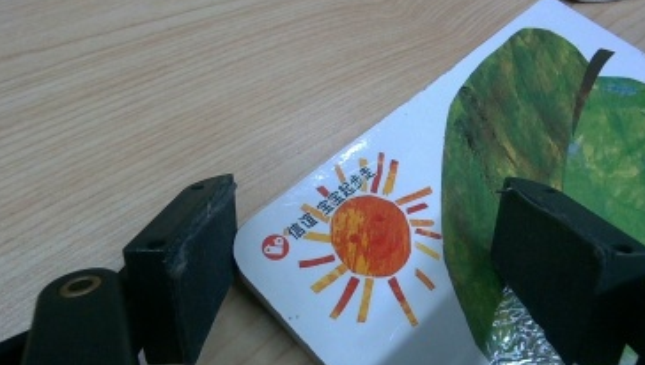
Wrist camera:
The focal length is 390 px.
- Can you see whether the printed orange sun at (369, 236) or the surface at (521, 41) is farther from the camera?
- The surface at (521, 41).
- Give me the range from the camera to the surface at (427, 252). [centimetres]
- 10.1 centimetres.
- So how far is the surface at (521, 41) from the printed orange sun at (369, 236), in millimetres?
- 108 millimetres.
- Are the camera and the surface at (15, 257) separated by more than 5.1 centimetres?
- Yes.
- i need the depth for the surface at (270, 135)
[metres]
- 0.128 metres.
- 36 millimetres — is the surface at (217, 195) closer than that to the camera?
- No.
